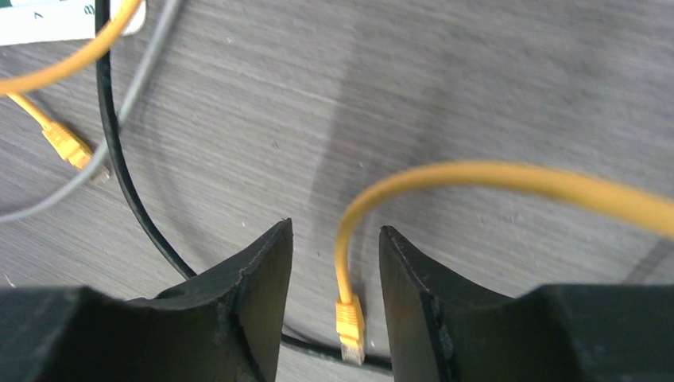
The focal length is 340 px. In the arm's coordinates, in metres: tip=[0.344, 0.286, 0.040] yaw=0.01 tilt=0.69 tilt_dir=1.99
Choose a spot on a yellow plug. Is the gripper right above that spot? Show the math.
Yellow plug: pixel (350, 312)
Going straight down, the gripper lands at: (346, 215)
Error right in the picture ≈ 0.003 m
Error up in the picture ≈ -0.052 m
Picture right, in the arm's axes = (cos(yaw), sin(yaw)) = (cos(0.01), sin(0.01)) = (1.000, 0.010)
Picture up, in the arm's axes = (-sin(yaw), cos(yaw)) = (-0.010, 1.000)
Move = error right · picture right + error up · picture up = 0.003 · (1.000, 0.010) + (-0.052) · (-0.010, 1.000) = (0.004, -0.052) m
Target = tip + move = (0.344, 0.286) + (0.004, -0.052) = (0.348, 0.234) m
Distance to move = √(0.004² + (-0.052)²) = 0.052 m
Lined up (within 0.02 m)? 0.052 ≥ 0.02, so no
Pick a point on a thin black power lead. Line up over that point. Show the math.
Thin black power lead: pixel (316, 350)
Going straight down, the gripper lands at: (346, 215)
Error right in the picture ≈ -0.019 m
Error up in the picture ≈ -0.087 m
Picture right, in the arm's axes = (cos(yaw), sin(yaw)) = (cos(0.01), sin(0.01)) = (1.000, 0.010)
Picture up, in the arm's axes = (-sin(yaw), cos(yaw)) = (-0.010, 1.000)
Move = error right · picture right + error up · picture up = -0.019 · (1.000, 0.010) + (-0.087) · (-0.010, 1.000) = (-0.018, -0.087) m
Target = tip + move = (0.344, 0.286) + (-0.018, -0.087) = (0.326, 0.199) m
Distance to move = √((-0.018)² + (-0.087)²) = 0.089 m
Lined up before the move (within 0.02 m)? 0.089 ≥ 0.02, so no
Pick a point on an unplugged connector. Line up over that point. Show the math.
Unplugged connector: pixel (73, 150)
Going straight down, the gripper lands at: (346, 215)
Error right in the picture ≈ -0.168 m
Error up in the picture ≈ 0.025 m
Picture right, in the arm's axes = (cos(yaw), sin(yaw)) = (cos(0.01), sin(0.01)) = (1.000, 0.010)
Picture up, in the arm's axes = (-sin(yaw), cos(yaw)) = (-0.010, 1.000)
Move = error right · picture right + error up · picture up = -0.168 · (1.000, 0.010) + 0.025 · (-0.010, 1.000) = (-0.168, 0.023) m
Target = tip + move = (0.344, 0.286) + (-0.168, 0.023) = (0.176, 0.309) m
Distance to move = √((-0.168)² + 0.023²) = 0.170 m
Lined up before the move (within 0.02 m)? 0.170 ≥ 0.02, so no
